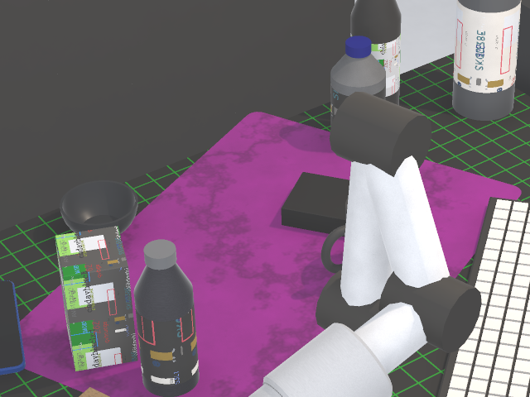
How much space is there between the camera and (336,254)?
5.601 ft

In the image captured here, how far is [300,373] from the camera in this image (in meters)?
1.212

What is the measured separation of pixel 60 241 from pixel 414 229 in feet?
1.419

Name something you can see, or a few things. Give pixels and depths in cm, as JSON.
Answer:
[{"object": "box", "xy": [97, 298], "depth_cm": 151.6}]

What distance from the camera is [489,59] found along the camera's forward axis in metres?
1.869

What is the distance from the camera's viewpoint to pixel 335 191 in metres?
1.762

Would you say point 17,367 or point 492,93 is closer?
point 17,367

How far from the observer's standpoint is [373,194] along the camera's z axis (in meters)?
1.263

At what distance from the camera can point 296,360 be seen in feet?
4.019

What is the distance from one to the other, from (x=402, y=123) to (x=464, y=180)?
0.591 metres

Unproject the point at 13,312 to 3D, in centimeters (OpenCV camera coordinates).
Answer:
(-26.2, 11.9, 162.9)

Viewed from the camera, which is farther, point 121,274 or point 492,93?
point 492,93

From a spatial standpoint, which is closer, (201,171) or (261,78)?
(201,171)

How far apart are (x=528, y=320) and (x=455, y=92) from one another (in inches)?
16.96

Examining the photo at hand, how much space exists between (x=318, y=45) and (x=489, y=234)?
2.062ft

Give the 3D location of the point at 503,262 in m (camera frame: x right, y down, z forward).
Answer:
(0.253, 0.068, 1.659)

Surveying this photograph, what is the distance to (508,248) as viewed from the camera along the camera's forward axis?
1.678 metres

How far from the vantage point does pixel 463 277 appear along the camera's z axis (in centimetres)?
166.8
